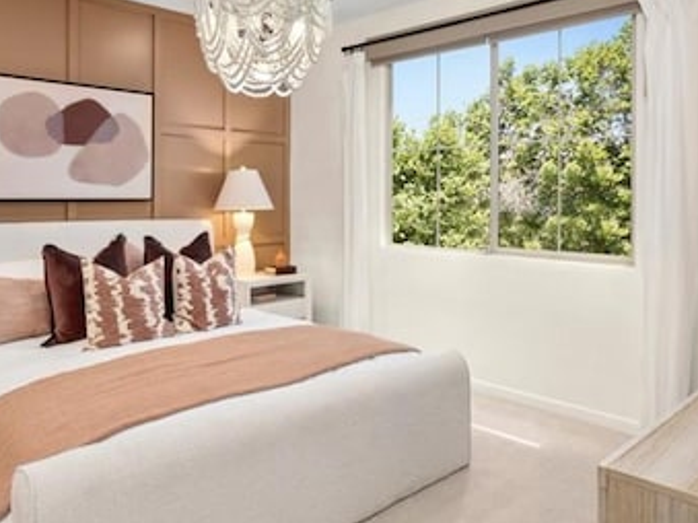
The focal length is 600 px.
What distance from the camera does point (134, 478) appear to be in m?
1.70

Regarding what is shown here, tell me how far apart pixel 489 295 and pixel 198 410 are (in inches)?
95.9

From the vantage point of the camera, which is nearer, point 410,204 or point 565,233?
point 565,233

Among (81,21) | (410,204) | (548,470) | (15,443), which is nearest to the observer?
(15,443)

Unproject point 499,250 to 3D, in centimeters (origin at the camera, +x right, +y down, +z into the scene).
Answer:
(94, -9, 399)

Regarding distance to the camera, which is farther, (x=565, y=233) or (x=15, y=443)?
(x=565, y=233)

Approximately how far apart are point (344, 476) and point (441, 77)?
2.85m

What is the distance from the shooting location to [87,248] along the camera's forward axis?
3.57m

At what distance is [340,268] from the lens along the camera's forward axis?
4723mm

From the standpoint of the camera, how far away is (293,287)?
4.73 metres

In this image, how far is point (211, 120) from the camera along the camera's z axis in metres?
4.40

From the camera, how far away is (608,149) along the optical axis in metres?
3.53

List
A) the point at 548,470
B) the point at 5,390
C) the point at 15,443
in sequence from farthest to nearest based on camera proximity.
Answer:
the point at 548,470 > the point at 5,390 > the point at 15,443

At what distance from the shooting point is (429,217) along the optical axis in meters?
4.31

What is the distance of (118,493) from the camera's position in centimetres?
166

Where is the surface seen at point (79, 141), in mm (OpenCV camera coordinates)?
(-1731, -770, 3578)

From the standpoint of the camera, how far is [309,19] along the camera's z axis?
2265 millimetres

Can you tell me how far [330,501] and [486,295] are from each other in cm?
207

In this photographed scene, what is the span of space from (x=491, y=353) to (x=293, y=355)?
179cm

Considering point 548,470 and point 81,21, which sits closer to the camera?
point 548,470

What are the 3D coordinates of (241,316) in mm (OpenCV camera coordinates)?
(-624, 302, 3386)

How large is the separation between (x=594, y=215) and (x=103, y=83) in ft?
10.4

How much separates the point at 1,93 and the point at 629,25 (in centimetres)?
357
